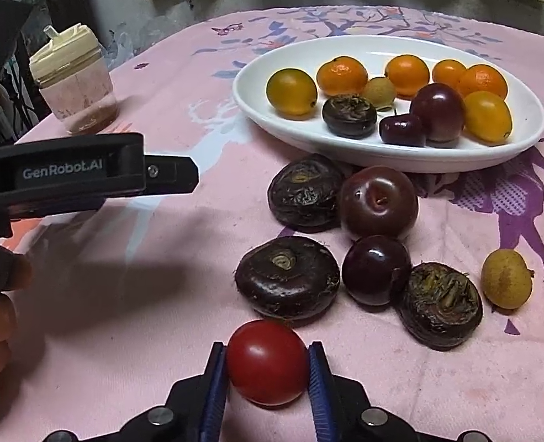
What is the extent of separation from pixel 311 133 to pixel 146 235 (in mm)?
112

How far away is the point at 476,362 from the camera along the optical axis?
110 mm

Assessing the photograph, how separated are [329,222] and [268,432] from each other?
11.0 centimetres

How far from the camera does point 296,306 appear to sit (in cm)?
12.5

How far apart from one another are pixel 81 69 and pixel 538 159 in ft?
1.387

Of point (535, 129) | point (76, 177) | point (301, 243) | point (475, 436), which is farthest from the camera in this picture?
point (535, 129)

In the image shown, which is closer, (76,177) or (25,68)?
(76,177)

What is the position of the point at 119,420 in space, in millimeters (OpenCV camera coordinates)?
(-64, 80, 113)

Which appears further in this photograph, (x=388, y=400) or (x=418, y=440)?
(x=388, y=400)

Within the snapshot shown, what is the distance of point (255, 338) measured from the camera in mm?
108

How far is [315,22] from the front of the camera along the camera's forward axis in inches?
20.12

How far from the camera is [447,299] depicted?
0.114 metres

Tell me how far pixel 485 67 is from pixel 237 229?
9.17 inches

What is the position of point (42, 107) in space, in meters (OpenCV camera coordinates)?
(-1.246, -0.677, 1.496)

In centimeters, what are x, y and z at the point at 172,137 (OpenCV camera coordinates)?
(-8.5, -7.4, 28.0)

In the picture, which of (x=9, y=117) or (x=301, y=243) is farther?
(x=9, y=117)

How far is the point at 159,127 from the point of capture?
30.0 centimetres

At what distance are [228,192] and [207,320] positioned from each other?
90 millimetres

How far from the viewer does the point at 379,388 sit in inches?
4.37

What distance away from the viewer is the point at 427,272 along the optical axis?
0.124 metres

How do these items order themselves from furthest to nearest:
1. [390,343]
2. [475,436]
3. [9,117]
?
1. [9,117]
2. [390,343]
3. [475,436]

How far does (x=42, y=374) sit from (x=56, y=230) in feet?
0.388

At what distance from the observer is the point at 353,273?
0.132m
